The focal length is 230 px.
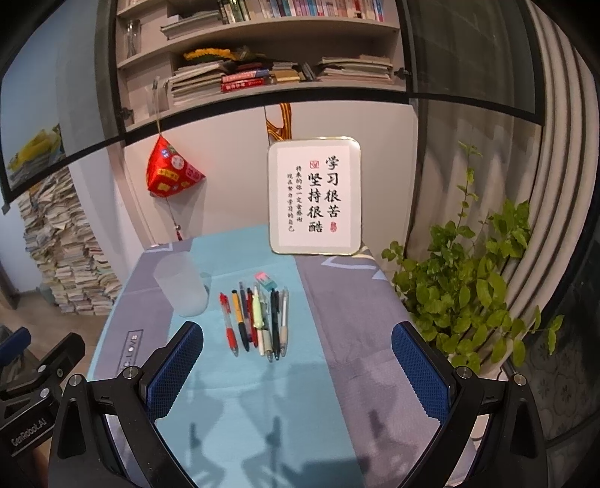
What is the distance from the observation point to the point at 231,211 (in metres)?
0.781

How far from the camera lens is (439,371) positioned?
0.214ft

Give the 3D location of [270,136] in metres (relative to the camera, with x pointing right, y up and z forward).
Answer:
(-0.086, 0.372, 0.649)

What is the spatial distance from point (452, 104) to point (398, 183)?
1.248 ft

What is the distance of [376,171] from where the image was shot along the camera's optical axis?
2.492ft

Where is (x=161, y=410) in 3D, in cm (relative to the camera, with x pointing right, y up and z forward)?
(-5.1, -5.7, 6.0)

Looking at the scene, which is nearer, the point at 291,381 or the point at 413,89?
the point at 291,381

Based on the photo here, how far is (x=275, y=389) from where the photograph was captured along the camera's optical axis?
0.854 ft

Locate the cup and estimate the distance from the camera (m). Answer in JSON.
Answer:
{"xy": [182, 287], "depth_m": 0.335}

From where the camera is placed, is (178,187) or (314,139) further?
(178,187)

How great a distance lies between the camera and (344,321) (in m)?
0.340

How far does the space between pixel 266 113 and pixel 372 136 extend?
1.174ft

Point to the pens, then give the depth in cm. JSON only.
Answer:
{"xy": [257, 319], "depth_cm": 33.8}

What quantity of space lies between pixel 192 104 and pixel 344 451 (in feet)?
2.871

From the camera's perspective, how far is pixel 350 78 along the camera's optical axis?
0.643 metres

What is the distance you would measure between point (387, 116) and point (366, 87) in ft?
0.403

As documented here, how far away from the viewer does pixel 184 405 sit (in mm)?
237

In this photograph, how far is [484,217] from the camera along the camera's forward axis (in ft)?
1.689

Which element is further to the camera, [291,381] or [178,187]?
[178,187]
